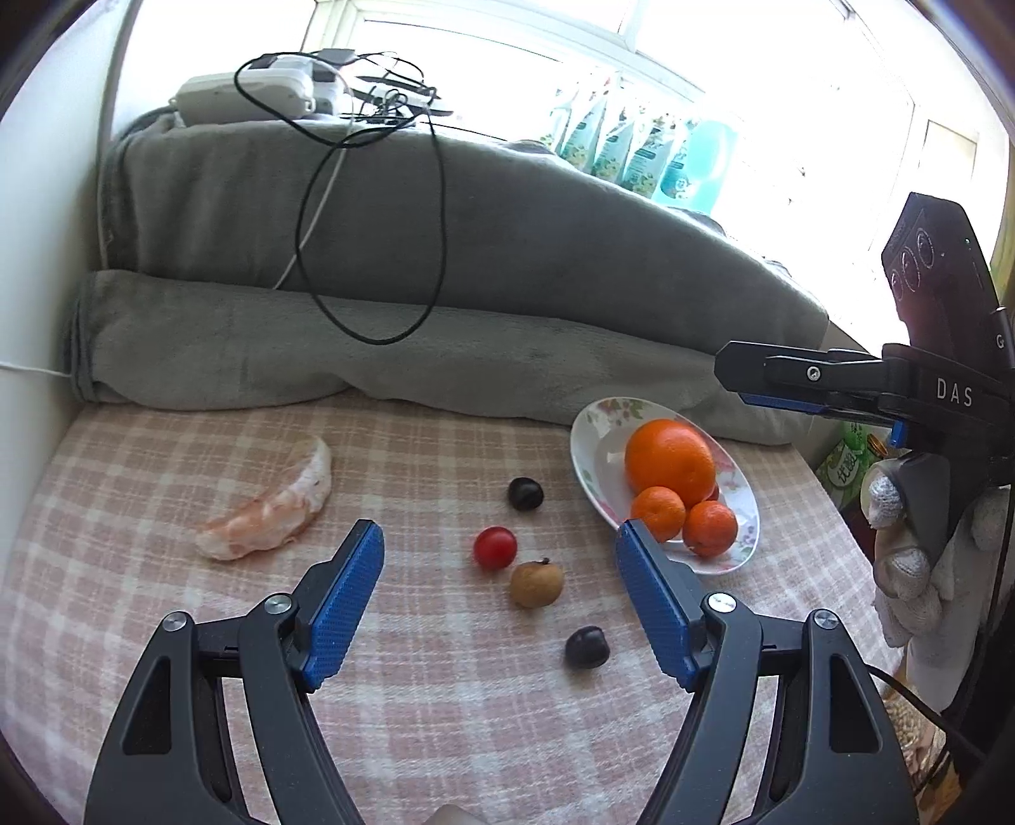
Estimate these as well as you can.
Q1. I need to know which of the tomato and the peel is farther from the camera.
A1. the tomato

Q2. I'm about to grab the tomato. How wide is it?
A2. approx. 0.025 metres

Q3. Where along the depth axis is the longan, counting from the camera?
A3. approx. 0.195 metres

